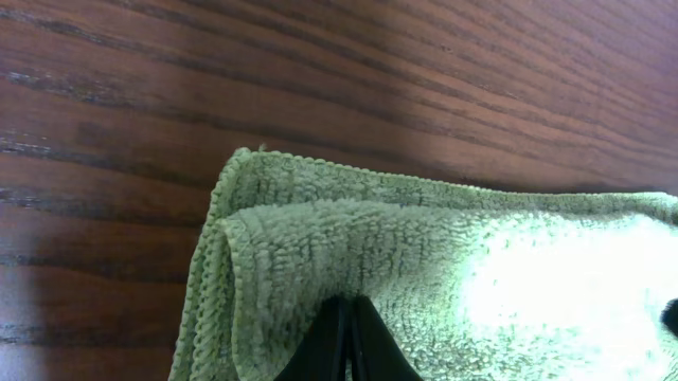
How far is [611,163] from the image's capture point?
0.583 ft

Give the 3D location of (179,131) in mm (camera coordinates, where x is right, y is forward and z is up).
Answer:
(-37, 78, 13)

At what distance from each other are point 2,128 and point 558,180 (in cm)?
18.5

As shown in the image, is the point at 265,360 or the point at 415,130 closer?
the point at 265,360

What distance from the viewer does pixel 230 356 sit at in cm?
8.3

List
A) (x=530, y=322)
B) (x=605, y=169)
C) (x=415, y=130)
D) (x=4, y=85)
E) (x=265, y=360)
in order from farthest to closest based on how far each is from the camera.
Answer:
(x=605, y=169) > (x=530, y=322) > (x=415, y=130) > (x=265, y=360) > (x=4, y=85)

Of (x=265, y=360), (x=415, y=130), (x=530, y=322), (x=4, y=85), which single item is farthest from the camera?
(x=530, y=322)

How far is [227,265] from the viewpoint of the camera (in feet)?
0.26

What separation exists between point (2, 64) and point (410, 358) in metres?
0.12

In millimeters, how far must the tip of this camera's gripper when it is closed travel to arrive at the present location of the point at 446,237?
41

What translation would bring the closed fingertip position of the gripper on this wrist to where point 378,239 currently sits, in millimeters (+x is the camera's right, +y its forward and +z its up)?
(11, 2, 20)

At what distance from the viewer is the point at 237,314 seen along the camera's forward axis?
79 mm

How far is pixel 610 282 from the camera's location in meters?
0.16

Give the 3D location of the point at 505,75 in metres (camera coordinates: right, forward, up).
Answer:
(0.063, 0.131, 0.044)

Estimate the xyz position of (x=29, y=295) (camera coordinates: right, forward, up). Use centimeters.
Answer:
(-6.1, 6.7, -2.1)

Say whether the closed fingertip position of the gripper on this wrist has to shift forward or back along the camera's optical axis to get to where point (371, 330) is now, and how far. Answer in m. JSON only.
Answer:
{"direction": "back", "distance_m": 0.023}

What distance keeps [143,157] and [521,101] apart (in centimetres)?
13.4

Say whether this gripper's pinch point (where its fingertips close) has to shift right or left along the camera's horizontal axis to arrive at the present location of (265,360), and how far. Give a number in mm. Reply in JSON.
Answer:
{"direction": "left", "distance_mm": 18}

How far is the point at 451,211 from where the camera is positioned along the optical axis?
0.11 m

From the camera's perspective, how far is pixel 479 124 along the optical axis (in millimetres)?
126

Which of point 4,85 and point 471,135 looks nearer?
point 4,85

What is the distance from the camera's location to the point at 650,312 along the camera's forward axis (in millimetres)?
186

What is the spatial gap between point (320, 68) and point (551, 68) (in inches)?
4.31

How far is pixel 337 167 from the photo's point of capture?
9.5 cm

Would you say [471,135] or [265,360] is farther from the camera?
[471,135]

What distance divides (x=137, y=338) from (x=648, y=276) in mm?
229

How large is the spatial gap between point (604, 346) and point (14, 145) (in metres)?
0.24
